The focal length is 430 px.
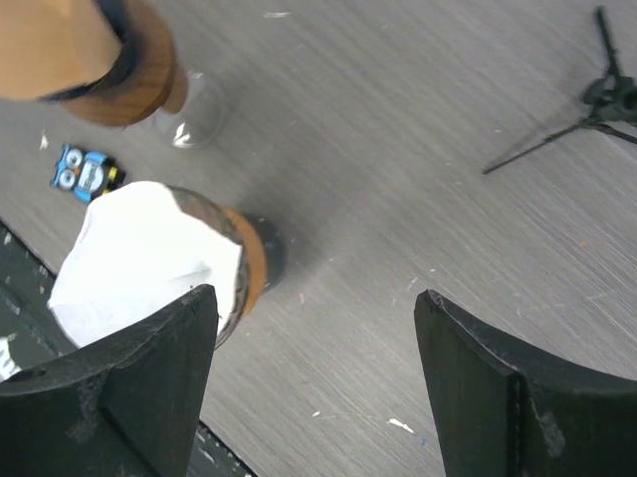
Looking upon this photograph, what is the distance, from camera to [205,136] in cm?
46.2

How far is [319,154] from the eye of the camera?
44.8 cm

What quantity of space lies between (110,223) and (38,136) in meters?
0.329

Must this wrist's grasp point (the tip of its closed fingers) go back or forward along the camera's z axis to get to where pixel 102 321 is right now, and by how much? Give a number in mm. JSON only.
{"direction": "forward", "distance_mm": 87}

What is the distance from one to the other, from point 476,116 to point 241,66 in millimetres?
248

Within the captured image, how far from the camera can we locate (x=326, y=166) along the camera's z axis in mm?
448

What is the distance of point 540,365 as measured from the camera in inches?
3.10

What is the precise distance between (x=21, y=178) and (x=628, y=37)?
653 mm

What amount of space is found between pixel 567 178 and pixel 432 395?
378 millimetres

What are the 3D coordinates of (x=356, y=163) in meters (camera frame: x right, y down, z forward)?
(0.040, -0.077, 0.444)

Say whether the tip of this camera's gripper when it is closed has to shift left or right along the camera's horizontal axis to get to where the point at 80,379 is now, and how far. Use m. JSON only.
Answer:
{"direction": "left", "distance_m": 0.038}

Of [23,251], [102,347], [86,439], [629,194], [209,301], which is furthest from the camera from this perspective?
[23,251]

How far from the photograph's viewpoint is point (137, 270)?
228 millimetres

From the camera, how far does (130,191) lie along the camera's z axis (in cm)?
24.7

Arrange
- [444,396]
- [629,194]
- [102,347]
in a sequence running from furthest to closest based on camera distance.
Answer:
[629,194] → [444,396] → [102,347]

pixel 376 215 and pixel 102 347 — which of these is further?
pixel 376 215

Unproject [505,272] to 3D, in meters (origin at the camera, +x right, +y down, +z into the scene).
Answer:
(0.188, 0.035, 0.429)

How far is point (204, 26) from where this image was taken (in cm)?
45.9

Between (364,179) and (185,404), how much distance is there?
355 mm

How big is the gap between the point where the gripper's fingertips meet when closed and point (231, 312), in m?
0.103

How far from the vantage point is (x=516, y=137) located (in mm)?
425

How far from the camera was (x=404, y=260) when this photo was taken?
0.441 metres

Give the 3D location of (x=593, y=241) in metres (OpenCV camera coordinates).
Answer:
(0.272, 0.003, 0.419)

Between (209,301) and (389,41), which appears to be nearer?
(209,301)

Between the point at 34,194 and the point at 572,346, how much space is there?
1.968 ft

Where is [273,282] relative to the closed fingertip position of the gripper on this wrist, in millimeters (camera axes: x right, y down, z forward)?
(-47, 27, 308)

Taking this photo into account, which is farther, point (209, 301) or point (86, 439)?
point (209, 301)
